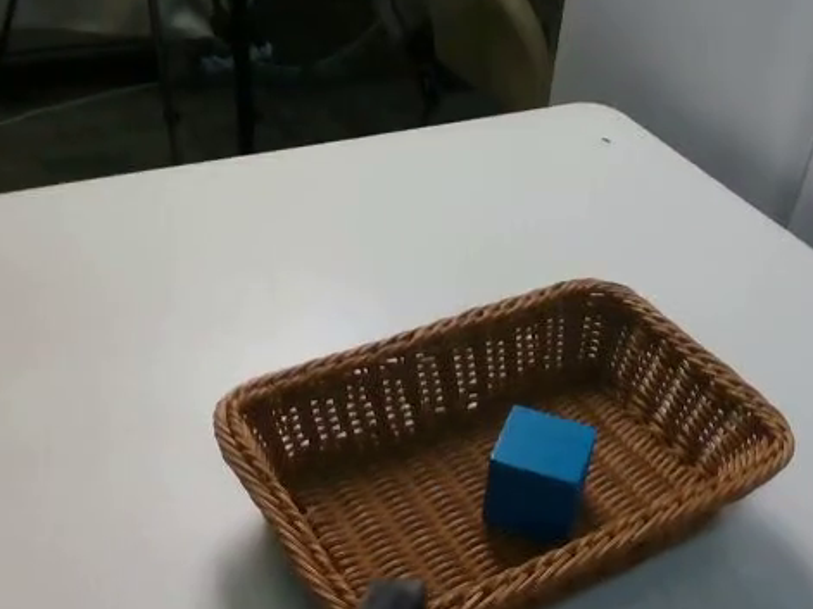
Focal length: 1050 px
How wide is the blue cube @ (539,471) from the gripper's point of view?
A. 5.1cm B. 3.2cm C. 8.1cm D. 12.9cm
A.

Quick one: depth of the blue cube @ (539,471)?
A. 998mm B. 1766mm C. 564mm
C.

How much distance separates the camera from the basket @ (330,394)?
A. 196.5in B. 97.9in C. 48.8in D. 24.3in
D.

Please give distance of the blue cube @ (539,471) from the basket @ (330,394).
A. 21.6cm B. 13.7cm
B.

